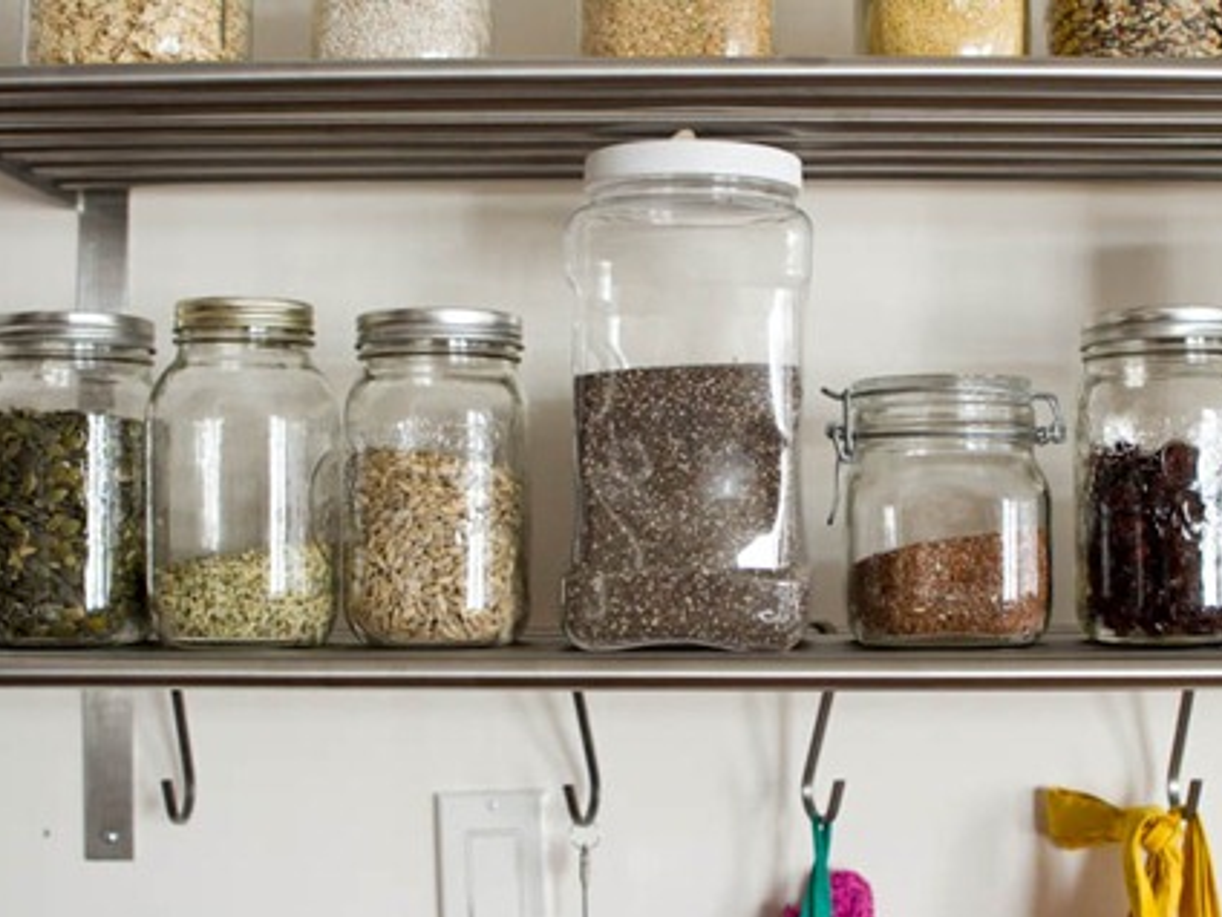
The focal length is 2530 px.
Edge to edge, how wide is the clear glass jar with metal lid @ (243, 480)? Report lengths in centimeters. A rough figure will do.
roughly 10 cm
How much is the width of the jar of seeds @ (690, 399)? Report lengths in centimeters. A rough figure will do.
roughly 11 cm
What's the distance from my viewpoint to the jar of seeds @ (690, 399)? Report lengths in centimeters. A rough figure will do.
roughly 127 cm
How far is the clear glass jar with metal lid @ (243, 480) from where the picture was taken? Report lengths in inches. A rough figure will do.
roughly 52 in
